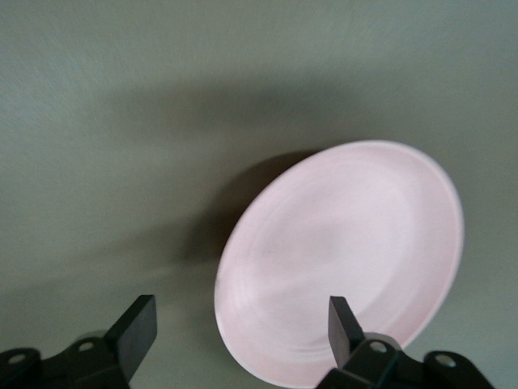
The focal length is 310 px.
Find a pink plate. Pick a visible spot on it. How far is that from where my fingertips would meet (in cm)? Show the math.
Where the fingertips would meet: pixel (241, 316), depth ≈ 16.4 cm
Pink plate: pixel (360, 223), depth ≈ 24.9 cm
Ahead = object depth − fingertip depth = 24.9 − 16.4 = 8.5 cm
Right of the fingertips ≈ 8.9 cm
Down from the fingertips ≈ -4.2 cm
Total distance = √(ahead² + right² + down²) = √(8.5² + 8.9² + (-4.2)²) = 13.0 cm
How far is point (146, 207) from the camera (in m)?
0.203
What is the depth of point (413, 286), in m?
0.273
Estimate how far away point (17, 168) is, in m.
0.176
